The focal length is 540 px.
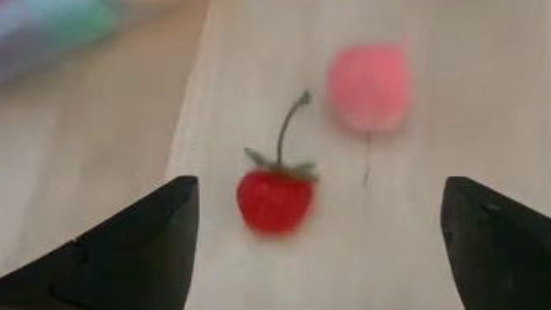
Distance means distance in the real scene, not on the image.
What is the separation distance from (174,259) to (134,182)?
0.119 metres

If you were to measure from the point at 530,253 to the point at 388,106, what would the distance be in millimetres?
115

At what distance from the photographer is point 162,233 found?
0.081m

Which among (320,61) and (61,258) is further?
(320,61)

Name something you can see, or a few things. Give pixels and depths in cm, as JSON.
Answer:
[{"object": "small red berry", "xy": [277, 198], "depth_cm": 17.9}, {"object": "pink fruit", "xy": [370, 89], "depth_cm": 18.4}]

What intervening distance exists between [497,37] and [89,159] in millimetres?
167

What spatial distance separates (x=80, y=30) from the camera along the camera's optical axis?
0.208 m

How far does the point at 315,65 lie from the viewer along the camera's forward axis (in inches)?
8.33

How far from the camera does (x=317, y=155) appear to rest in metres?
0.198

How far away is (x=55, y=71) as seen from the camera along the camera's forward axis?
220 millimetres

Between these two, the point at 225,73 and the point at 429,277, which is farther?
the point at 225,73

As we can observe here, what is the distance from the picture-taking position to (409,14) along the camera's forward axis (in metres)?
0.216

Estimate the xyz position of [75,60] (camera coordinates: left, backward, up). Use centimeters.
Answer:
(8.4, -22.1, 4.0)

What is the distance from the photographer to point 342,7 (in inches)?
8.68

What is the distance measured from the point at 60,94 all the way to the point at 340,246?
127 millimetres

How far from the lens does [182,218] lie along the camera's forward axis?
9.1cm

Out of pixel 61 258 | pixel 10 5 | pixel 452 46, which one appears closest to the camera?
pixel 61 258

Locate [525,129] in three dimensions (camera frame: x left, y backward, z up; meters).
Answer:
(-0.092, -0.196, 0.010)
